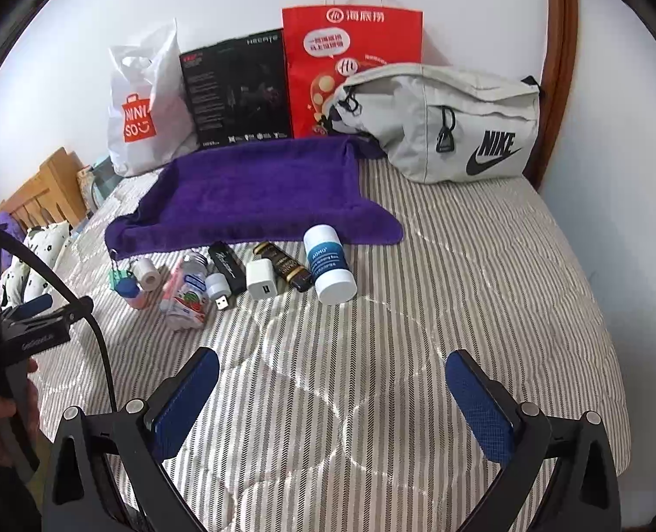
Which is the more distant of the white charger cube at (262,279) and the grey Nike bag at (449,121)? -> the grey Nike bag
I need to know which of the dark tube at (286,267) and the red paper bag at (353,66) is farther from the camera. -> the red paper bag
Would you say the white-and-blue bottle at (330,264) lies more than 10 cm from where the camera is? -> yes
